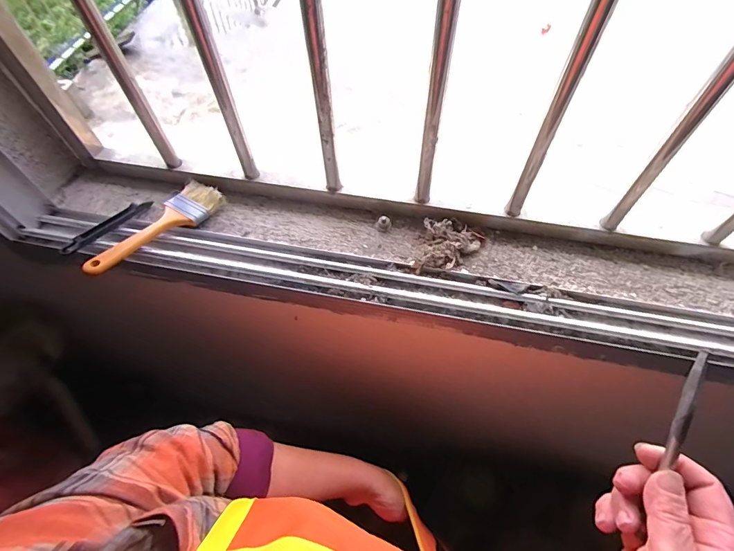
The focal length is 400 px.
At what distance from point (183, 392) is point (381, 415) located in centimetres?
54.7

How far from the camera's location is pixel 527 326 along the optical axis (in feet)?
1.355

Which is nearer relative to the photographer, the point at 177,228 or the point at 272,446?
the point at 272,446

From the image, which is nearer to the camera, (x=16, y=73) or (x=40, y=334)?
(x=16, y=73)

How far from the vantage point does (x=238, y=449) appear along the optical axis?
0.368 metres

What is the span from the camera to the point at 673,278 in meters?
0.456

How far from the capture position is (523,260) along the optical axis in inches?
18.55

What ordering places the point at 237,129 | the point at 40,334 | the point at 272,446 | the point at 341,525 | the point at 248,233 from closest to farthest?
the point at 341,525 < the point at 272,446 < the point at 237,129 < the point at 248,233 < the point at 40,334

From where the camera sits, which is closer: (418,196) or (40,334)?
(418,196)

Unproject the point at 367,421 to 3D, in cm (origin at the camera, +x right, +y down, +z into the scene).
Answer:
(0.1, 43.6, 117.5)

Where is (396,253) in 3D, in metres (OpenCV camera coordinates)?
(0.036, -0.026, 0.478)

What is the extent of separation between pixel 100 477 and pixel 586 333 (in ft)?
1.451

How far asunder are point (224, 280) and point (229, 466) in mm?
192

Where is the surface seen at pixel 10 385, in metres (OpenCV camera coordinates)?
(-0.541, 0.167, 0.600)

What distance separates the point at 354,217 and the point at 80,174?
39.2 cm

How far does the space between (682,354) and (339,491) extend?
0.382 metres

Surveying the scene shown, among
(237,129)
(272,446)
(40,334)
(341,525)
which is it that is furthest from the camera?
(40,334)

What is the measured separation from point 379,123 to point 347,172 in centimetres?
29.3

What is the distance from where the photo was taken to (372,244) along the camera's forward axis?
48.4 centimetres

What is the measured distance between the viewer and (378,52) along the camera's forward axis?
6.248 feet

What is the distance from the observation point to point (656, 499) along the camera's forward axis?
0.245 m

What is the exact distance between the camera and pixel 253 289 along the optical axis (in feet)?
1.452

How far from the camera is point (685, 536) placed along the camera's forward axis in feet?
0.752
